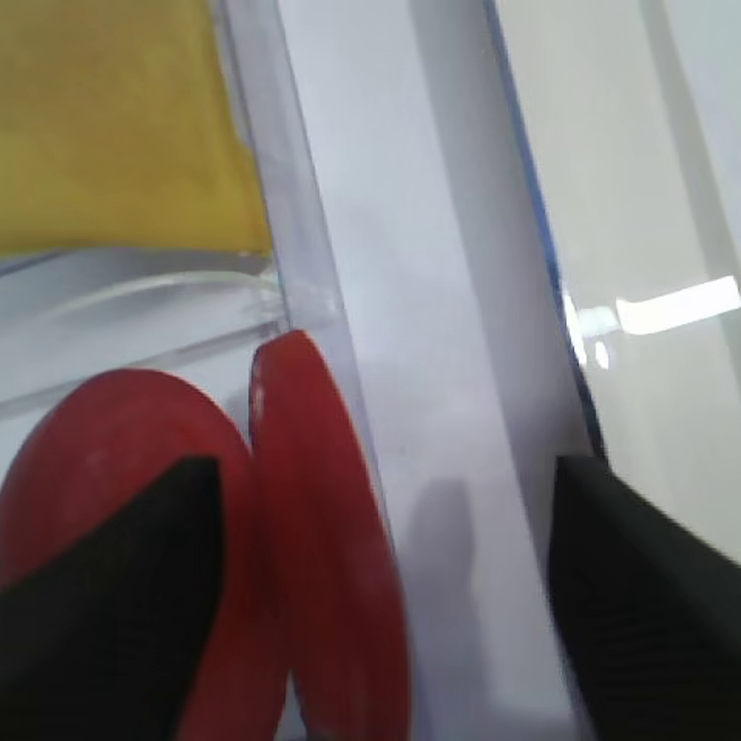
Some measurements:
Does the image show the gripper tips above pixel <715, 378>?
No.
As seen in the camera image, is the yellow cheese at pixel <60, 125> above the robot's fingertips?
Yes.
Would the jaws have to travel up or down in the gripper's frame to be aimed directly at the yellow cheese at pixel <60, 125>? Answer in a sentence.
It's up in the gripper's frame.
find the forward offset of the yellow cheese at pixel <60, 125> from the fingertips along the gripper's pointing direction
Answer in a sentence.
That'd be 0.046 meters.
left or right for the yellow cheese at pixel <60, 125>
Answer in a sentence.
I'd say left.
